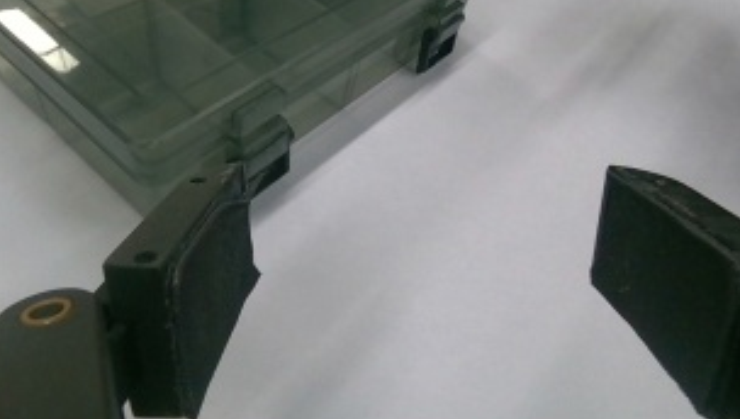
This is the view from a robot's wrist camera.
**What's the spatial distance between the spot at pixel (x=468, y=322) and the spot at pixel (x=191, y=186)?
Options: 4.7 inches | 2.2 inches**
4.7 inches

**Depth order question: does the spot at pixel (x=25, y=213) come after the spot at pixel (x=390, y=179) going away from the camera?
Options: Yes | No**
No

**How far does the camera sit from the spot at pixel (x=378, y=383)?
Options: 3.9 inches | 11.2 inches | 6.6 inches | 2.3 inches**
6.6 inches

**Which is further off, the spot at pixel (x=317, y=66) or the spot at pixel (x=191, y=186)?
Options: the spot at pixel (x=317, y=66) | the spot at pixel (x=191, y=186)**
the spot at pixel (x=317, y=66)

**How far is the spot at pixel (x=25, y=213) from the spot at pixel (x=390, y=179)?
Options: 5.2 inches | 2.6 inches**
5.2 inches

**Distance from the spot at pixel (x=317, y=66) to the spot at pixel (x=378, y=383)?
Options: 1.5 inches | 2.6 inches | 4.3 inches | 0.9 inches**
4.3 inches

